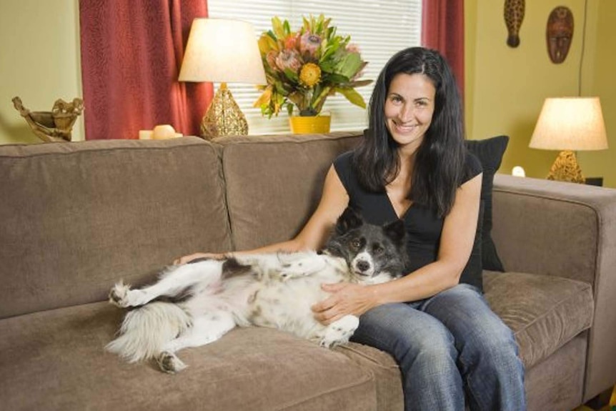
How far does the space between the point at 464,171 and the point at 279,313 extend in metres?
0.75

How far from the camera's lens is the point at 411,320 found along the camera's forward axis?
1.63m

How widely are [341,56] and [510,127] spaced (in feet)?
7.22

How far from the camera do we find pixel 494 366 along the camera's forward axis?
154cm

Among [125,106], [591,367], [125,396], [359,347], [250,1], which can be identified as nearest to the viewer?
[125,396]

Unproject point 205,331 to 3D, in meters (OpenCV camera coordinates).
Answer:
(-0.29, 0.36, 1.64)

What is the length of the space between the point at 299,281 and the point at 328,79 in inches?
53.9

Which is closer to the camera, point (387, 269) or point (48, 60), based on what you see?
point (387, 269)

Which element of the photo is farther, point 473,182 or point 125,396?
point 473,182

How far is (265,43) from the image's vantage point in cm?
296

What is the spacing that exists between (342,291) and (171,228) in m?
0.65

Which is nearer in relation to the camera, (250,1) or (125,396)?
(125,396)

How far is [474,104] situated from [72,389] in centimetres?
367

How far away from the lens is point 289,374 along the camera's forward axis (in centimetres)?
143

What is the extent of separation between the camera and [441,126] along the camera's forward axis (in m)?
1.90

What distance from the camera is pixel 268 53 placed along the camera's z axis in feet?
9.35

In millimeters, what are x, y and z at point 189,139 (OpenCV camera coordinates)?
(-440, -247, 2152)

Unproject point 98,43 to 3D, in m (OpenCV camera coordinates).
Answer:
(-0.95, -0.73, 2.62)

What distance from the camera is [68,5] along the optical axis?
8.48ft

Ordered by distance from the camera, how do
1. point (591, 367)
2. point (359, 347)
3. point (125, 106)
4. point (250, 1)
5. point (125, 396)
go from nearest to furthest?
point (125, 396) → point (359, 347) → point (591, 367) → point (125, 106) → point (250, 1)

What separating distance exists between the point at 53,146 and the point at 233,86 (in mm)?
1501

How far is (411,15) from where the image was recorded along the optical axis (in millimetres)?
4078

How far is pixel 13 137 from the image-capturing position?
254 centimetres
